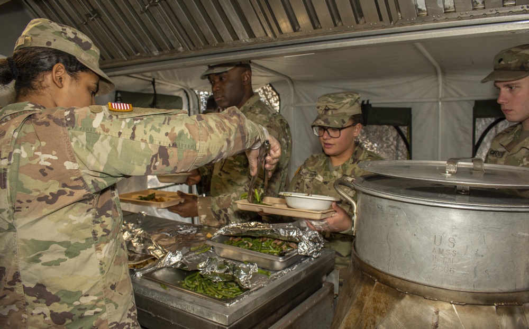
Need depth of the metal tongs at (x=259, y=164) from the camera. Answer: 1.46 meters
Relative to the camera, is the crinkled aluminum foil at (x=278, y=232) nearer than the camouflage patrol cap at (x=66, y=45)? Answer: no
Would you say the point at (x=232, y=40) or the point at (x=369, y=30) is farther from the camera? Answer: the point at (x=232, y=40)
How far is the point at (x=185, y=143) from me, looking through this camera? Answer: 1.12 meters
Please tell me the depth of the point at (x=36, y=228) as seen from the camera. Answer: 1.12 meters
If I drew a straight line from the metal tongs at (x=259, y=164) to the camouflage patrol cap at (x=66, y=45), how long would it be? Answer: 0.65 meters
